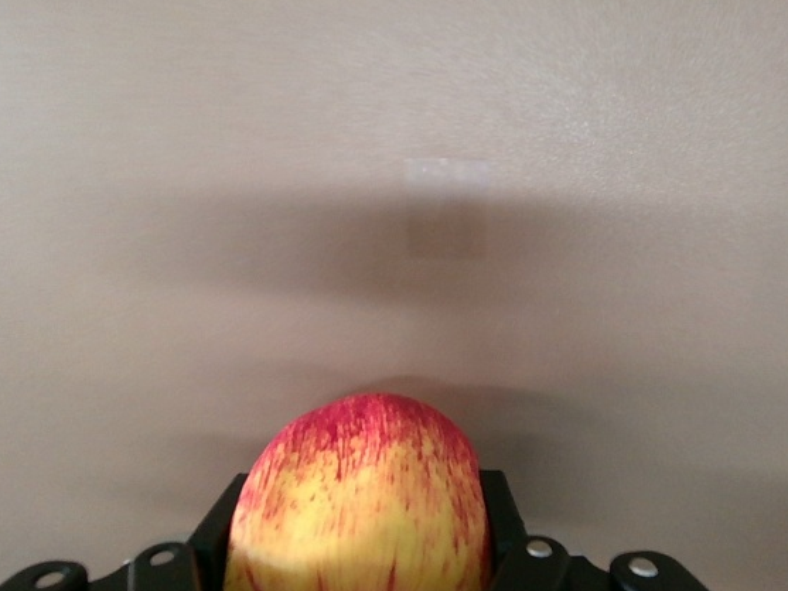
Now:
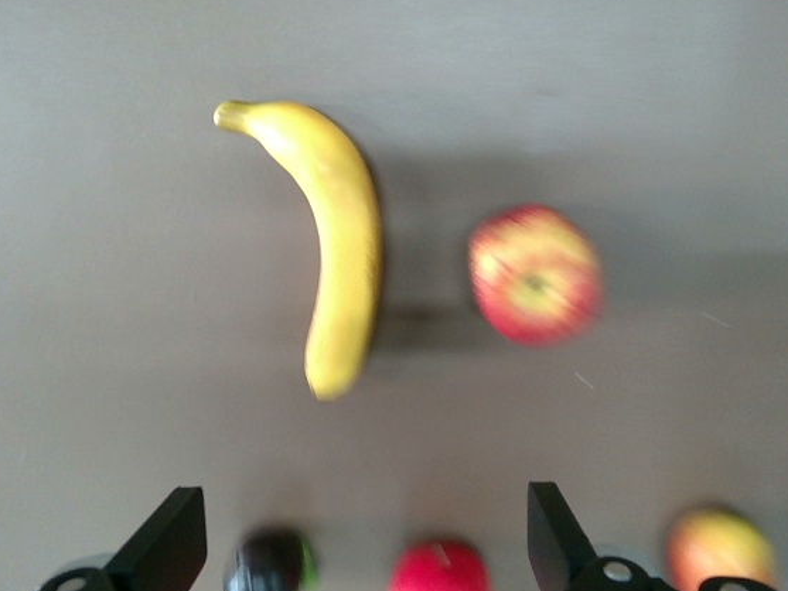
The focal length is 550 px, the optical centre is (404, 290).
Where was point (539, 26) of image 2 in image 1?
[439, 28]
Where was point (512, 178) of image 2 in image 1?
[374, 308]
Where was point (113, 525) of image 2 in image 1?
out of view
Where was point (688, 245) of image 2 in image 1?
[691, 470]
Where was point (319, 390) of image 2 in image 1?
out of view
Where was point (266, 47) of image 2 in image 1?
out of view
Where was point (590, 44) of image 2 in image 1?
[535, 75]
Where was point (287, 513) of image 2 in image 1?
out of view
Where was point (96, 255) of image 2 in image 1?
out of view
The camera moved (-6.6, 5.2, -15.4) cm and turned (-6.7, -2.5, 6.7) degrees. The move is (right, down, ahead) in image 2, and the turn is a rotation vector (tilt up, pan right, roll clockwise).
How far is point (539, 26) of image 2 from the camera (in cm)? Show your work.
Same point in image 1: (439, 28)
Lens distortion: small
With the camera's turn undone = (439, 28) rotated by (6.7, 2.5, -6.7) degrees = (429, -61)
Parallax in x = 429 - 539 = -110 px
Pixels from centre = 429 - 404 = 25 px
Depth = (focal length * move right - pixels from centre * move ahead) / parallax = (550 * (-6.6) - 25 * (-15.4)) / (-110) = (-3630 - (-385)) / (-110) = -3245 / (-110) = 29.5 cm
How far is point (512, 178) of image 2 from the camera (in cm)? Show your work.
Same point in image 1: (374, 308)
Lens distortion: small
With the camera's turn undone = (374, 308) rotated by (6.7, 2.5, -6.7) degrees = (396, 246)
Parallax in x = 396 - 512 = -116 px
Pixels from centre = 396 - 404 = -8 px
Depth = (focal length * move right - pixels from centre * move ahead) / parallax = (550 * (-6.6) - (-8) * (-15.4)) / (-116) = (-3630 - 123.2) / (-116) = -3753.2 / (-116) = 32.4 cm
